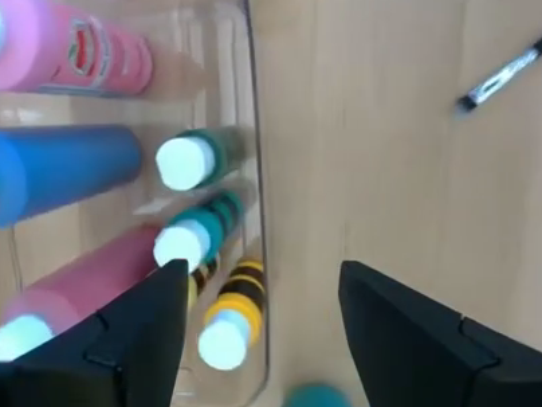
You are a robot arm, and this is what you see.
the 3d offset from hand to the pink bottle seen at (46, 43) in hand frame
[mm]
left 91 mm, up 56 mm, forward 114 mm
